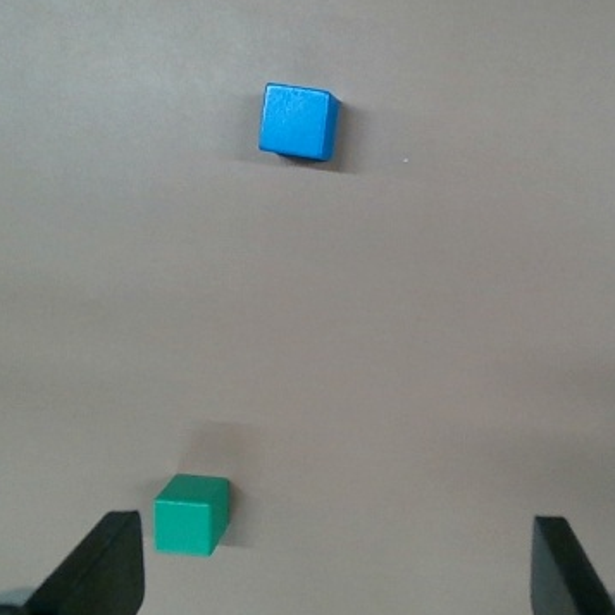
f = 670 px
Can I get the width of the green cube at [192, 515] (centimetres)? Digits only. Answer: 6.3
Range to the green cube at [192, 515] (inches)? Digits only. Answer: 21.8
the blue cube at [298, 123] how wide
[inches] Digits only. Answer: 2.4
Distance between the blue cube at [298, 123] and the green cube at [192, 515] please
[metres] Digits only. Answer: 0.332
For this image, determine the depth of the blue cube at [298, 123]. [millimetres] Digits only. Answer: 494
